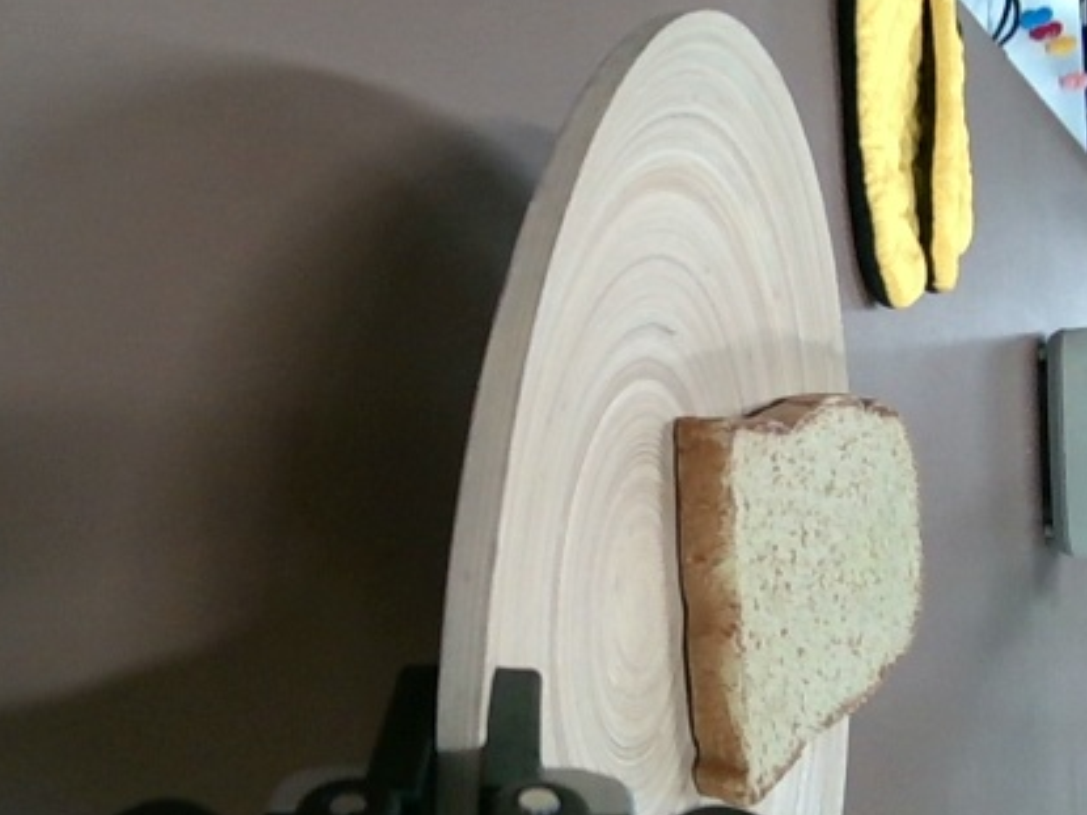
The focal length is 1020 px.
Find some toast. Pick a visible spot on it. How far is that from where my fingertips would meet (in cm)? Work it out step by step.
Where the fingertips would meet: at (465, 764), depth: about 16.4 cm
Toast: at (808, 580), depth: about 31.1 cm
Ahead = object depth - fingertip depth = 31.1 - 16.4 = 14.7 cm
Right of the fingertips: about 9.6 cm
Down from the fingertips: about -0.1 cm
Straight-line distance = sqrt(ahead^2 + right^2 + down^2) = sqrt(14.7^2 + 9.6^2 + (-0.1)^2) = 17.6 cm
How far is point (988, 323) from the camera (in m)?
0.90
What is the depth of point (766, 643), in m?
0.28
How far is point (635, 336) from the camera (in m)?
0.24
